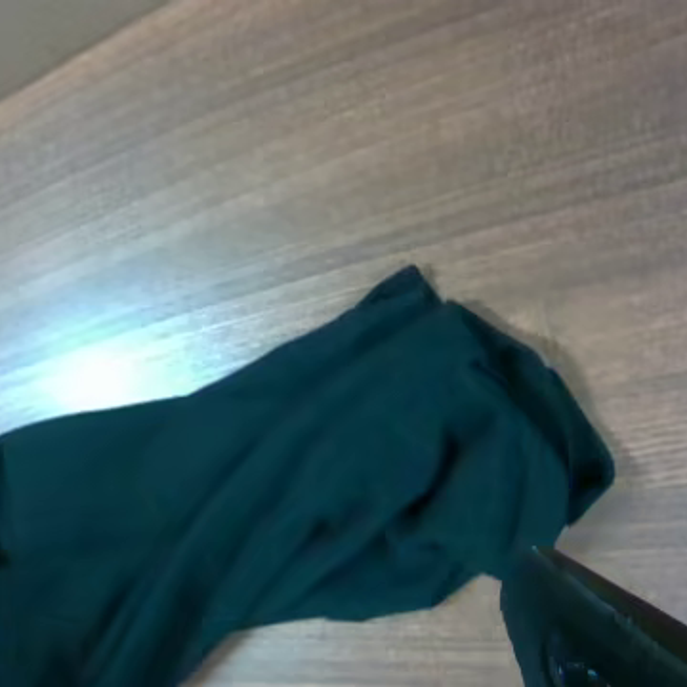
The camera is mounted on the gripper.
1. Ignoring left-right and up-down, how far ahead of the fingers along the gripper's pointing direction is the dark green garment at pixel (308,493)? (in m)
0.209
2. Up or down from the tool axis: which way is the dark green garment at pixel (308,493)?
down
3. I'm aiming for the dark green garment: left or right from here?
right
